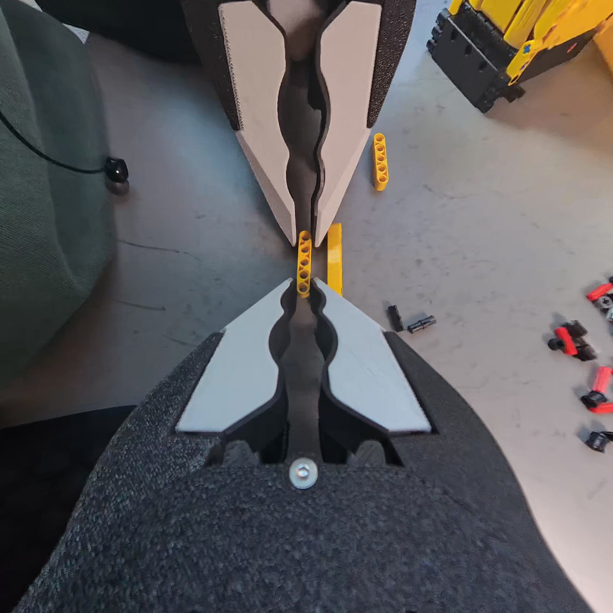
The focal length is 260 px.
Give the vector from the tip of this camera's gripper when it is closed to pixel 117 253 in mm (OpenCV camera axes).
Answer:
(-117, -19, 6)

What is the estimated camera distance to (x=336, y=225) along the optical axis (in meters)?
0.160

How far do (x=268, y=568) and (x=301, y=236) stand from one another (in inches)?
5.48

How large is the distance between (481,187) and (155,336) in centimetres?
23.3

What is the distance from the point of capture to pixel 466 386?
14.7 cm

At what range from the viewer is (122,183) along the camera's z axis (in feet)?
0.535

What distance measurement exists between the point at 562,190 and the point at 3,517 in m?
0.357

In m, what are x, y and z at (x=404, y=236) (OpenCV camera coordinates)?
(0.064, -0.046, 0.168)

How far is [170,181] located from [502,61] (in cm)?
23.7

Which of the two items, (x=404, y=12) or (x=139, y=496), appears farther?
(x=404, y=12)

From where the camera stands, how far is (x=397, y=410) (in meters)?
0.068

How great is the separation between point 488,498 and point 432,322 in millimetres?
111

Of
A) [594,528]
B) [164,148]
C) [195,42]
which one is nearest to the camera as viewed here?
[195,42]

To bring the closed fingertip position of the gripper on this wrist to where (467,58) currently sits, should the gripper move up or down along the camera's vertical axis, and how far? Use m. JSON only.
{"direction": "up", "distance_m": 0.161}

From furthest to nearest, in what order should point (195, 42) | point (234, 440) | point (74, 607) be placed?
point (195, 42) → point (234, 440) → point (74, 607)

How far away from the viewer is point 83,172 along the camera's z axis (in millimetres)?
158

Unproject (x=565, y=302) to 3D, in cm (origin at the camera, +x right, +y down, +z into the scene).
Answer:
(16.1, -0.3, 16.0)

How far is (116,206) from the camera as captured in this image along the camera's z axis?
16.7cm

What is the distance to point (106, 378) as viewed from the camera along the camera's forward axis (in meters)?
0.142

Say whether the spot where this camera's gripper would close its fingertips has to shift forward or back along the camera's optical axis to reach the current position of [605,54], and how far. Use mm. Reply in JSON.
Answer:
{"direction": "forward", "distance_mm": 48}

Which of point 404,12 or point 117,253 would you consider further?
point 117,253

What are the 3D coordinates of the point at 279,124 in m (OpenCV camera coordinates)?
(-0.013, -0.086, 0.122)

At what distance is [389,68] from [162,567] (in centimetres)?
17.2

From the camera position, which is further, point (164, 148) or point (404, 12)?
point (164, 148)

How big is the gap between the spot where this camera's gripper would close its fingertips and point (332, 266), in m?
0.018

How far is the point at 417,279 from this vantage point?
0.529 ft

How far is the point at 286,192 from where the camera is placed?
133mm
